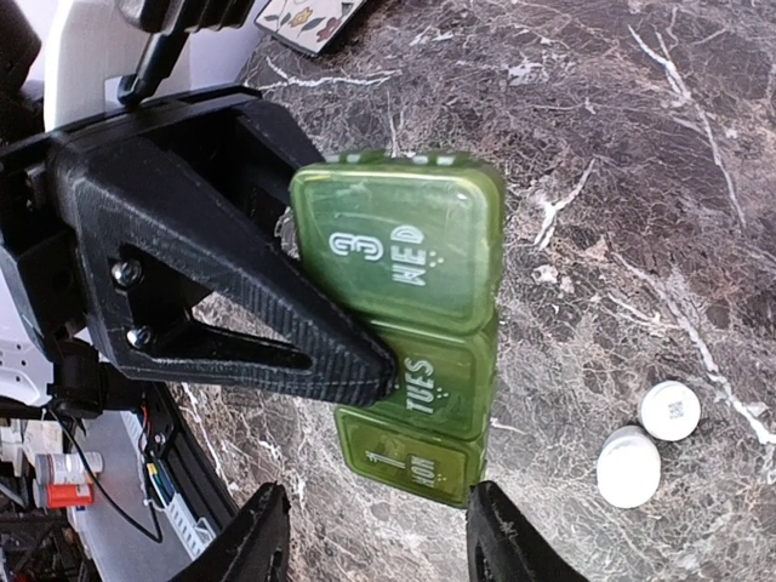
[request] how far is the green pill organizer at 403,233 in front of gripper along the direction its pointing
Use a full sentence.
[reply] Moving straight along its axis, the tool tip reaches the level of the green pill organizer at 403,233 after 0.005 metres.
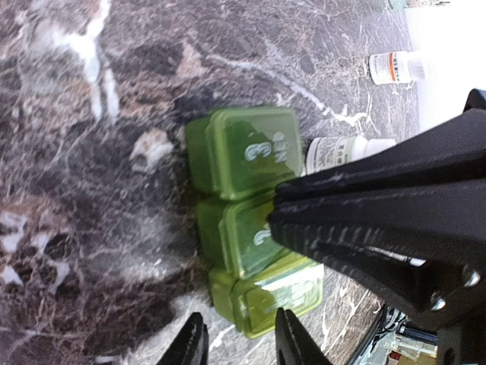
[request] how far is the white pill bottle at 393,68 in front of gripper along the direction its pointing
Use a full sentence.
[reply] Moving straight along its axis, the tool tip reaches the level of the white pill bottle at 393,68 after 0.169 metres.
